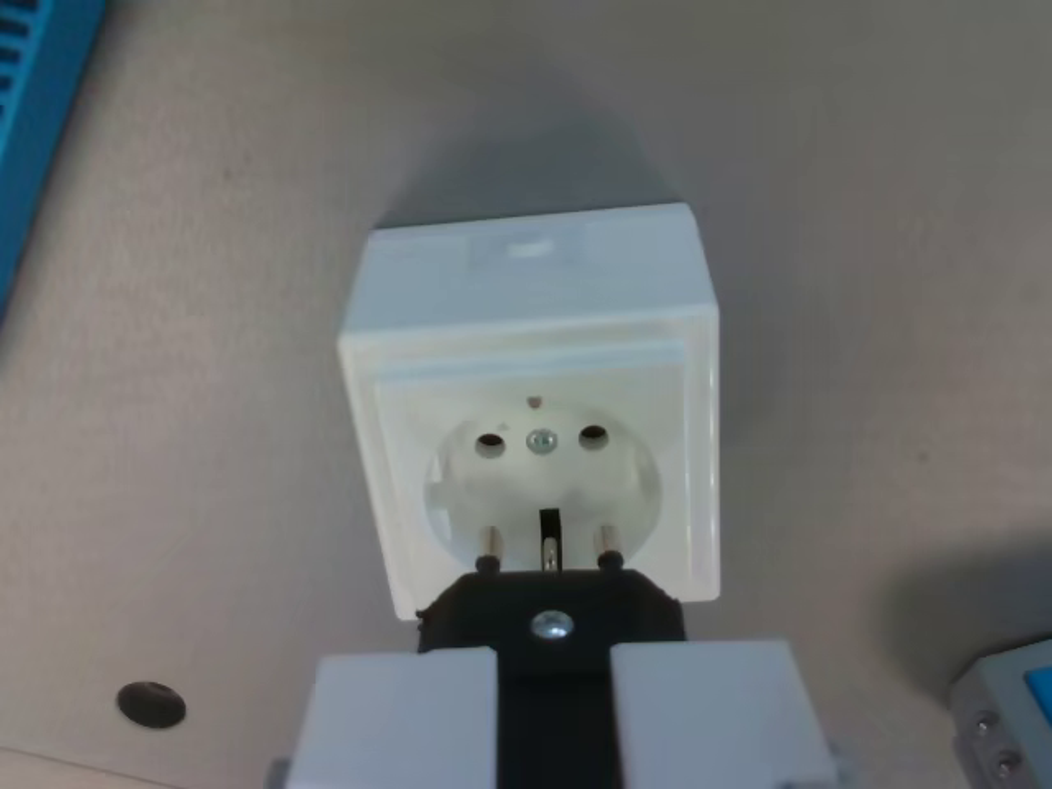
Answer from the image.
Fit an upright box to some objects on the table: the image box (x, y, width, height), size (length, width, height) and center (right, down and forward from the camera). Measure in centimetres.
- white power socket: [339, 204, 381, 416]; [5.8, 5.6, 5.1]; [0.3, 0.1, 18.5] cm

